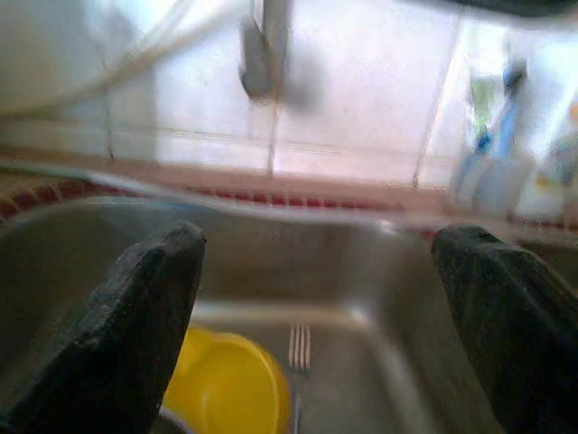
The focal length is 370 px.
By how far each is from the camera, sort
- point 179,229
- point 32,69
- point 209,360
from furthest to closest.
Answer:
point 32,69
point 209,360
point 179,229

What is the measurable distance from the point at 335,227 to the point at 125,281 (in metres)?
0.33

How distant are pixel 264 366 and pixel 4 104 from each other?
385mm

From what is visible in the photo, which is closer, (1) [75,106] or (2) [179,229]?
(2) [179,229]

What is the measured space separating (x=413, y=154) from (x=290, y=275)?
0.22 m

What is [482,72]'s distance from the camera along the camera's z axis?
332 millimetres

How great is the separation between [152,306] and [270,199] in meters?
0.32

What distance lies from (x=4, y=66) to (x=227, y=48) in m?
0.23

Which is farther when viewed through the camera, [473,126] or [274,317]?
[274,317]

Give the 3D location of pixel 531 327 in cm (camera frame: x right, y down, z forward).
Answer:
(4.2, 2.0, 6.4)

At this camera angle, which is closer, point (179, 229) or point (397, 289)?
point (179, 229)

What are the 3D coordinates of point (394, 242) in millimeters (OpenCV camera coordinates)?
(109, 32, 380)

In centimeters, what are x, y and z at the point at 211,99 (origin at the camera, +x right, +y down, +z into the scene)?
(-8.8, -12.7, 40.9)

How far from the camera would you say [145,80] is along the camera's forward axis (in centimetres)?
39.3

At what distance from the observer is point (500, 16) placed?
39.4 cm

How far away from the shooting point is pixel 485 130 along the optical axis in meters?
0.35

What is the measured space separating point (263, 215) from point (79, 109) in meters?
0.24

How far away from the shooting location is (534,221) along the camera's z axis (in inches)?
16.24

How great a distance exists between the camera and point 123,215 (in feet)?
1.18

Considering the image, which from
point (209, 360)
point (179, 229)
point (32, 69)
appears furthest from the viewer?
point (32, 69)

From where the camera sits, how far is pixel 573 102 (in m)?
0.36

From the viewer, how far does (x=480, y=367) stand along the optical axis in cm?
7.8

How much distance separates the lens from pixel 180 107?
40.9 centimetres
